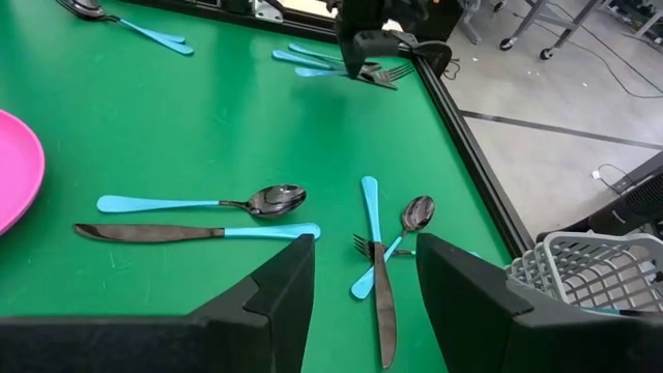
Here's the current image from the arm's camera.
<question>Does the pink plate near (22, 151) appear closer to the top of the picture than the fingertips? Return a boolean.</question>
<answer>true</answer>
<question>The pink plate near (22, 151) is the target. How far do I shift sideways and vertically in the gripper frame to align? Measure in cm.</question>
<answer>30.1 centimetres left / 2.2 centimetres down</answer>
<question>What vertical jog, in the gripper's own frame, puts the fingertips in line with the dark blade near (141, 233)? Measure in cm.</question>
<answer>9.4 centimetres down</answer>
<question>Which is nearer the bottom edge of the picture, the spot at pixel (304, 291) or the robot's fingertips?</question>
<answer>the spot at pixel (304, 291)</answer>
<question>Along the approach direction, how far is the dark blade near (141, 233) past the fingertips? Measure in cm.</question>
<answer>about 18.1 centimetres</answer>
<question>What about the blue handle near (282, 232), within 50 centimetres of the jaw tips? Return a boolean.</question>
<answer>true</answer>
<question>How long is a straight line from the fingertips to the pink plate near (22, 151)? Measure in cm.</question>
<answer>about 36.6 centimetres</answer>
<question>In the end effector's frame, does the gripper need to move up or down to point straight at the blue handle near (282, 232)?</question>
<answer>down</answer>
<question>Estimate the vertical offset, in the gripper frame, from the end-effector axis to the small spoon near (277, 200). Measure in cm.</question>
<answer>8.4 centimetres down</answer>
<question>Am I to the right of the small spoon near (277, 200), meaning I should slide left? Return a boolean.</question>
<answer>true</answer>
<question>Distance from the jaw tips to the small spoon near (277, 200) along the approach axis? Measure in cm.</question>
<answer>about 23.6 centimetres</answer>
